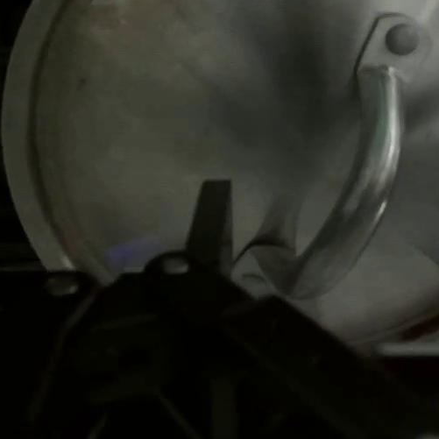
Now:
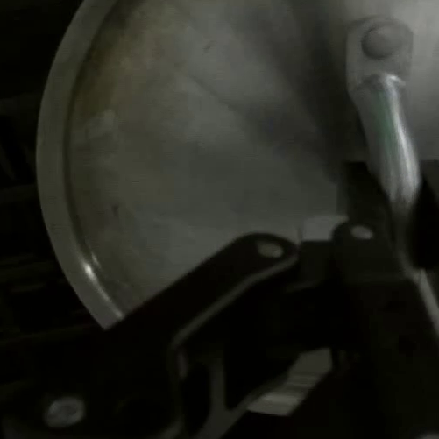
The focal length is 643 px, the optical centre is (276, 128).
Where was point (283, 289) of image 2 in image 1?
on the gripper
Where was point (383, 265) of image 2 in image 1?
on the gripper
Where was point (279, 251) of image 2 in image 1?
on the gripper
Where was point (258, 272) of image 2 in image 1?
on the gripper
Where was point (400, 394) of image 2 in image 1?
on the gripper
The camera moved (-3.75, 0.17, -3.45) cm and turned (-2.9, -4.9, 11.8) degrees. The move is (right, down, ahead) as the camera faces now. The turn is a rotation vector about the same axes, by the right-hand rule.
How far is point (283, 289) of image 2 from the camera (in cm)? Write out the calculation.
Same point in image 1: it moves with the camera, so can't triangulate
Depth ≈ 11.7 cm
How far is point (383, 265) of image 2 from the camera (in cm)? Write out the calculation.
Same point in image 1: it moves with the camera, so can't triangulate
Depth ≈ 11.2 cm
